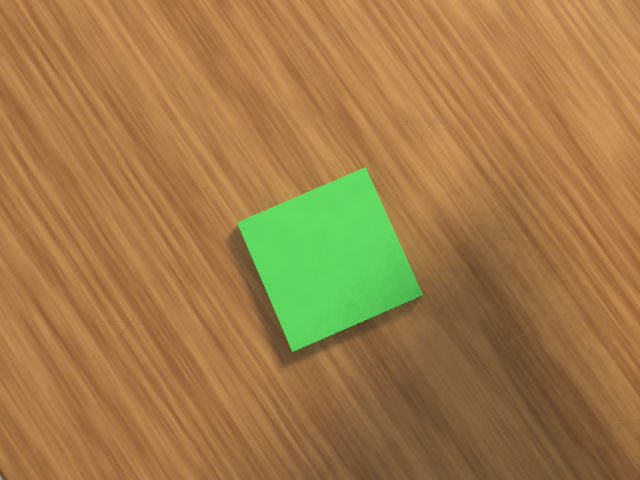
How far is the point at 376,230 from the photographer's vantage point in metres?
0.466

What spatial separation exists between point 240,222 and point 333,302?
0.054 metres

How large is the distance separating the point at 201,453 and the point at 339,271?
0.323 feet

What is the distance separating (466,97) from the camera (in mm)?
479

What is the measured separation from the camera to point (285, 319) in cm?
46.2

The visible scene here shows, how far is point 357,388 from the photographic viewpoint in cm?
46.2

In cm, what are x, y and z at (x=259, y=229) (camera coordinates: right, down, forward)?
(-2.7, -0.5, 46.7)

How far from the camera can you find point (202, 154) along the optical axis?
47.8 centimetres

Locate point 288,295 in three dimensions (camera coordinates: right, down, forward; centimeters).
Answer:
(-1.4, 2.4, 46.3)

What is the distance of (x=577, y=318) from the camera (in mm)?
464

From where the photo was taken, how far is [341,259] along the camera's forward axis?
46.5 centimetres

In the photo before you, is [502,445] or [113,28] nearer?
[502,445]

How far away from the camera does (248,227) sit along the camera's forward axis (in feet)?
1.534

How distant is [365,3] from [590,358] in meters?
0.188

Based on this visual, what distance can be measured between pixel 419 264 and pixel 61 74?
0.602 ft

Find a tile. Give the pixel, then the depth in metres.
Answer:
[329, 259], 0.465 metres
